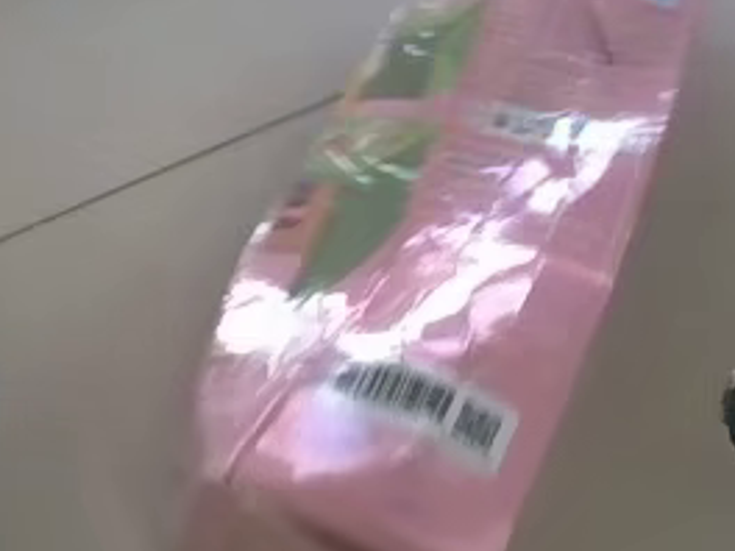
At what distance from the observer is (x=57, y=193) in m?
0.215

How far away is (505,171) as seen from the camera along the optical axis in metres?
0.188

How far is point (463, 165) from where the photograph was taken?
0.188 m

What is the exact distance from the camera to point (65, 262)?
207 mm

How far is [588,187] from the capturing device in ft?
0.615

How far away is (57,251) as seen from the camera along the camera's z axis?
8.20 inches

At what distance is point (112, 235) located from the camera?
0.700 feet

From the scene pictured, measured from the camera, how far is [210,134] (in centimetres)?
23.1

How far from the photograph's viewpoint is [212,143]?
9.03 inches

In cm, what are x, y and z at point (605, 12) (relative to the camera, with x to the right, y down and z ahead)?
(4.5, -5.0, 22.1)

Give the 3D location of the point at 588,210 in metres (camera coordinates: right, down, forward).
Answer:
(0.035, -0.010, 0.184)
